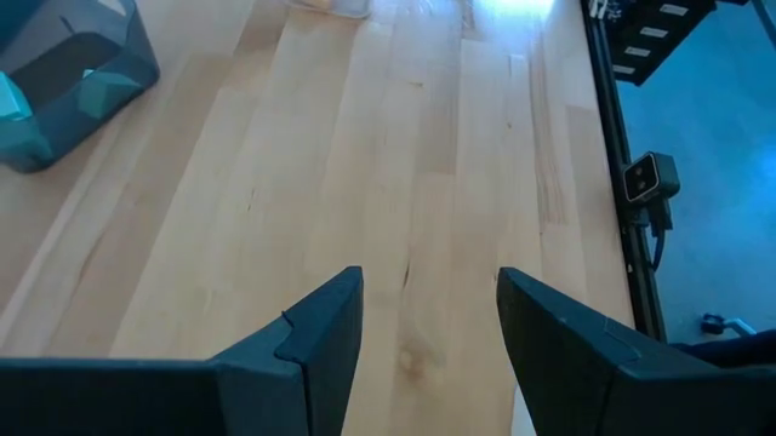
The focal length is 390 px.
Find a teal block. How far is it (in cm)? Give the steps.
Pixel: (109, 89)
Edges: (106, 114), (112, 72)
Size in pixels = √((112 - 106)² + (114 - 72)²) = 42 px
Physical size ≈ 4.5 cm
Distance from the camera = focal length · physical size / size in pixels = 390 · 4.5 / 42 = 41.8 cm
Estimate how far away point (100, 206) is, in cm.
37.5
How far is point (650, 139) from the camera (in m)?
1.710
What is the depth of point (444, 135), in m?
0.476
